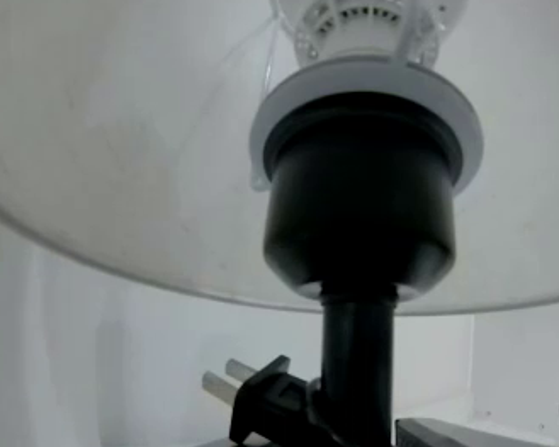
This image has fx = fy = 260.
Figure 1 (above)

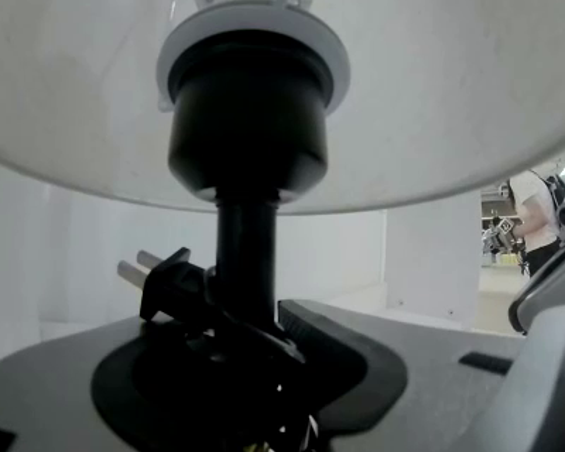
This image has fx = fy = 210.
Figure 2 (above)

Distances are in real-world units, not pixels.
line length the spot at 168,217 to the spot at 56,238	13 cm.
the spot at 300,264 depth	37 cm.
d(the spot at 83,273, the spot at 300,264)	31 cm.
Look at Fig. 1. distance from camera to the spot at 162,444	23 cm.
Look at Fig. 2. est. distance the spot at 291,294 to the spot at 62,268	33 cm.
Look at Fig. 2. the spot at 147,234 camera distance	22 cm.
